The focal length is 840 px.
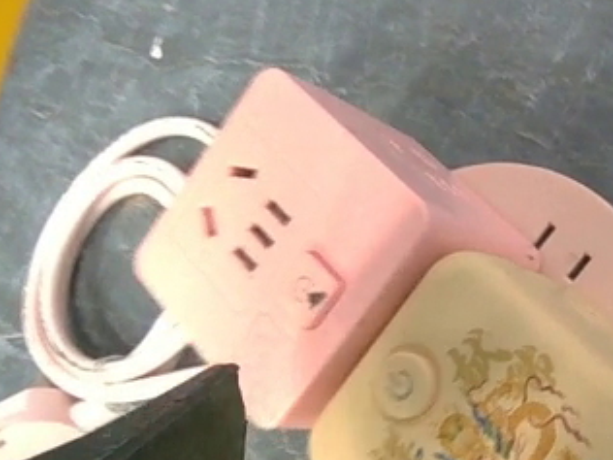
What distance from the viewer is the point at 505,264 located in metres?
0.158

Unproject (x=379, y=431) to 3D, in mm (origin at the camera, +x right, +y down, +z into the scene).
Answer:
(14, 39, 161)

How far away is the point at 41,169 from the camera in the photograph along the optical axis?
378 mm

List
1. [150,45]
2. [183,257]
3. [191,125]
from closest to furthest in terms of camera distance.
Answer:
1. [183,257]
2. [191,125]
3. [150,45]

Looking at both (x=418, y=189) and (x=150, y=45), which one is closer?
(x=418, y=189)

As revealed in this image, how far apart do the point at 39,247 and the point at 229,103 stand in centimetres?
9.4

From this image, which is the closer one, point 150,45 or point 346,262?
point 346,262

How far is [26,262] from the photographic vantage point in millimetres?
374

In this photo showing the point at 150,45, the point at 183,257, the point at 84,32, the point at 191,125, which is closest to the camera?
the point at 183,257

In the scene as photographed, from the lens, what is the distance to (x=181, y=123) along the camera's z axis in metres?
0.328

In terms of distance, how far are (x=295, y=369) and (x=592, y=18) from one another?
0.471 ft

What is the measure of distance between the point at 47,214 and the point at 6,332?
0.051 m

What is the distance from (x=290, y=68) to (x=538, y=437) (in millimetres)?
196

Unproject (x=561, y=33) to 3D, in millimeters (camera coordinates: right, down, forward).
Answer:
(77, -60, 248)

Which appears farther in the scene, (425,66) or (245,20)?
(245,20)

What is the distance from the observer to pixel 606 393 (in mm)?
136

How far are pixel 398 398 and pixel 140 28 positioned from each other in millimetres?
243

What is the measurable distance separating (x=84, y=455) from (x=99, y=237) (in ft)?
0.817

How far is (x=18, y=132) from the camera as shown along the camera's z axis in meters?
0.391

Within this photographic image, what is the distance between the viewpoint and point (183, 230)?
20.1 cm

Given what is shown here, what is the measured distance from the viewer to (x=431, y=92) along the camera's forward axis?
272 mm

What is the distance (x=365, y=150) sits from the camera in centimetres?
17.5

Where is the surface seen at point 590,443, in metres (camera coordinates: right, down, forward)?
(0.048, 0.036, 0.135)
